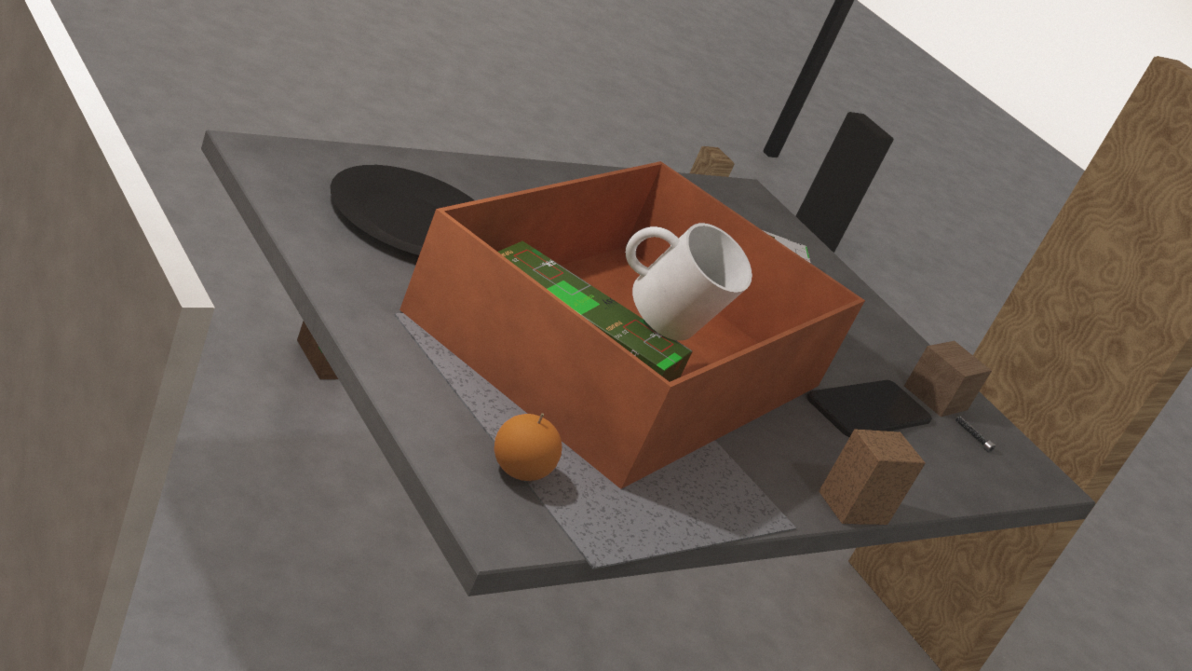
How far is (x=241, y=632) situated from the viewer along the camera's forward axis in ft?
7.277

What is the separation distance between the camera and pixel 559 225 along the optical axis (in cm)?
159.9

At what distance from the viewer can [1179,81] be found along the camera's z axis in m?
2.403

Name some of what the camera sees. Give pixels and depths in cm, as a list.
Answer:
- phone (869, 407): 164.3 cm
- plate (393, 202): 163.6 cm

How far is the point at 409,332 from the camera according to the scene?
142.7 cm

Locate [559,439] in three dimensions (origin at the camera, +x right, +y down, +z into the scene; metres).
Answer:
(-0.033, 0.092, 1.280)

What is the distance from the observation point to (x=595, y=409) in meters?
1.335

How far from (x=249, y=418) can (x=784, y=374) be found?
1.411 m

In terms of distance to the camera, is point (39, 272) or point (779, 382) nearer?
point (39, 272)

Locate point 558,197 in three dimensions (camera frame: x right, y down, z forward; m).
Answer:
(-0.041, -0.149, 1.559)

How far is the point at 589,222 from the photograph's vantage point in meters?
1.649

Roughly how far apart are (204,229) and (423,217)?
1646mm

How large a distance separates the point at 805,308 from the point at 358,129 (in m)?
2.426

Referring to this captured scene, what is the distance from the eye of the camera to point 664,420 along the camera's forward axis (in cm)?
131.9

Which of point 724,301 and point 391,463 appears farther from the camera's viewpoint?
point 724,301

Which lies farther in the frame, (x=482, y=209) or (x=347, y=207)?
(x=347, y=207)

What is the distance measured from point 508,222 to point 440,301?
0.138m

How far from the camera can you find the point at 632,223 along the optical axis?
68.49 inches
